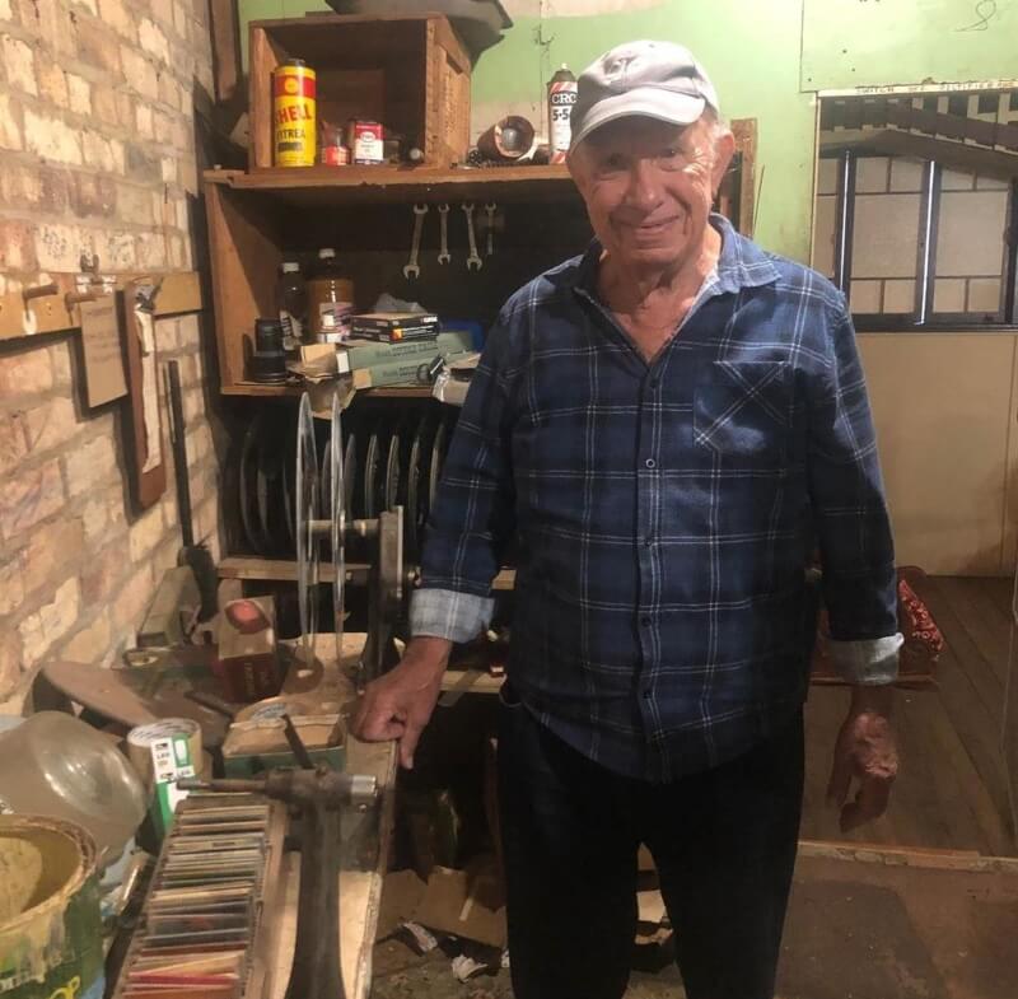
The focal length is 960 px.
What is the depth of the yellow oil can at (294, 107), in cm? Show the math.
Opposite edges: (295, 59), (295, 167)
Physical span across the view ~ 22.3 cm
Span in the image = 167 - 59 = 108 px
Distance from the camera = focal length * physical span / span in the image = 960 * 22.3 / 108 = 198.2 cm
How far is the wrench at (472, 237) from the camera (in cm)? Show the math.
Opposite edges: (469, 202), (475, 270)
Physical span across the view ~ 16.4 cm
Span in the image = sqrt((475 - 469)**2 + (270 - 202)**2) = 68 px
Distance from the camera = focal length * physical span / span in the image = 960 * 16.4 / 68 = 231.5 cm
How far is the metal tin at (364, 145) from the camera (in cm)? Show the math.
Opposite edges: (367, 121), (367, 166)
Physical span across the view ~ 9.4 cm
Span in the image = 166 - 121 = 45 px
Distance from the camera = focal length * physical span / span in the image = 960 * 9.4 / 45 = 200.5 cm
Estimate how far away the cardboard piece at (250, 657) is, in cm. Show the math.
Opposite edges: (240, 598), (254, 702)
Physical span across the view ~ 16.7 cm
Span in the image = sqrt((254 - 240)**2 + (702 - 598)**2) = 105 px
Distance from the camera = focal length * physical span / span in the image = 960 * 16.7 / 105 = 152.7 cm
